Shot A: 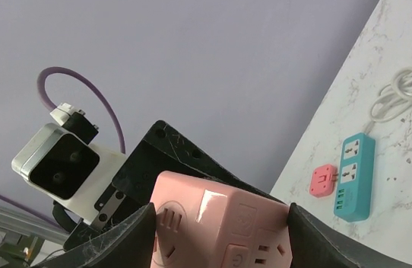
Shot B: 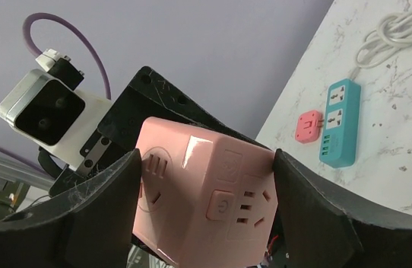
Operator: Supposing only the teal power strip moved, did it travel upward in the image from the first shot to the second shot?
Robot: yes
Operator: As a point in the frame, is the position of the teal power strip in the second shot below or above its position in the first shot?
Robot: above
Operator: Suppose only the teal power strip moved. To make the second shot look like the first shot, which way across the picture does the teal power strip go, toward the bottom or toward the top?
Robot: toward the bottom
